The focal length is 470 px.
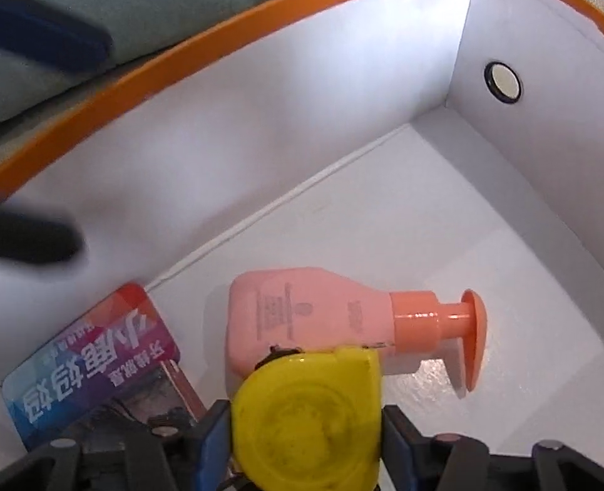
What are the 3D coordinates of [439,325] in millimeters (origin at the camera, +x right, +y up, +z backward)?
(52, -30, -169)

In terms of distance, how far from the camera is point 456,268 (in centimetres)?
20.9

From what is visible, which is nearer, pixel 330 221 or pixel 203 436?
pixel 203 436

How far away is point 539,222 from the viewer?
0.717 feet

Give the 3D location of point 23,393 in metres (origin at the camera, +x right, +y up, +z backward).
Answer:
(-0.136, -0.066, -0.186)

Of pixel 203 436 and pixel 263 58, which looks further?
pixel 263 58

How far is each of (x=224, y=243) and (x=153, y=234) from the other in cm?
4.0

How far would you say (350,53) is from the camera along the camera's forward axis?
7.11 inches

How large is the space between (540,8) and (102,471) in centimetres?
21.4

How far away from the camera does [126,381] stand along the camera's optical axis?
0.18 m

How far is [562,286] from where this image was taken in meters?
0.20

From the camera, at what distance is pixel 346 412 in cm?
11.5

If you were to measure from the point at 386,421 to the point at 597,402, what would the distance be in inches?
5.31

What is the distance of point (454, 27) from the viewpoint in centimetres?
20.1

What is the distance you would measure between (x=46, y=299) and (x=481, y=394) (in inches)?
7.58

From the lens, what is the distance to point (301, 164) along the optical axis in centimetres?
22.0

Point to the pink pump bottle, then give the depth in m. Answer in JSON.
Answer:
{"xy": [309, 322], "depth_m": 0.167}

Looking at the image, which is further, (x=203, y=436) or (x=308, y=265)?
(x=308, y=265)
